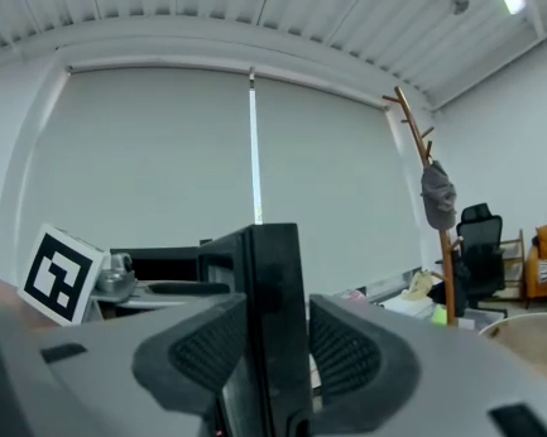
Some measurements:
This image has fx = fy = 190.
> What distance separates pixel x=394, y=173 from the camera, in centimetres?
183 cm
> Say which is nearer to the lens: pixel x=152, y=61 or pixel x=432, y=110.
pixel x=152, y=61
> Tell me the distance between pixel x=411, y=227 and pixel x=394, y=173. (Unit: centimetres)
62 cm
> Pixel x=354, y=111 is how far from pixel x=152, y=61, in centimetres?
202 cm
> Can you tell me whether pixel x=186, y=239 or pixel x=354, y=111 is closer to the camera?
pixel x=186, y=239
> What is the depth value of pixel x=364, y=54, in centimetres?
152 cm
> Work out how far pixel x=411, y=227 is from the camera's viewpoint. (Unit: centimetres)
178 cm
